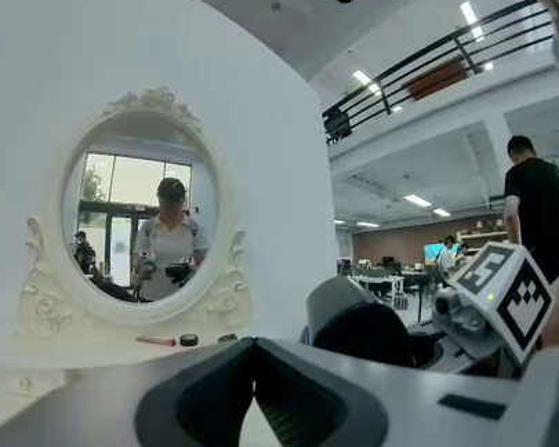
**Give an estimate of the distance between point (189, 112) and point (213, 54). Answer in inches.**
13.7 inches

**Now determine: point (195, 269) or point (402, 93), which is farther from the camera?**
point (402, 93)

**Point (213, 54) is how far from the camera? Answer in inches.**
27.0 inches

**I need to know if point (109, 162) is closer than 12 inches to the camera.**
no

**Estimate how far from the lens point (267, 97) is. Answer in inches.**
32.8 inches

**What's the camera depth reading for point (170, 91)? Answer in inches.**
21.4 inches

